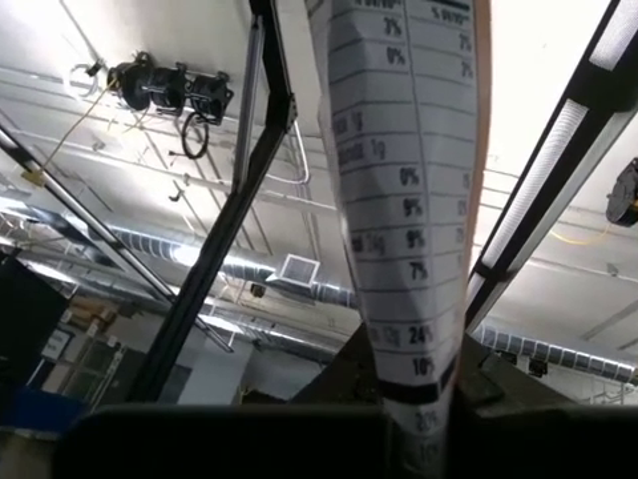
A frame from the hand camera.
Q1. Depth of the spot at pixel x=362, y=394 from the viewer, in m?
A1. 0.060 m

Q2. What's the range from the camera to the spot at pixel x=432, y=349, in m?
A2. 0.060 m

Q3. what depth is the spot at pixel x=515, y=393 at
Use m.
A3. 0.057 m

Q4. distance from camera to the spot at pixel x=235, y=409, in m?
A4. 0.035 m

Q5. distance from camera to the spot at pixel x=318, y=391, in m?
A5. 0.061 m

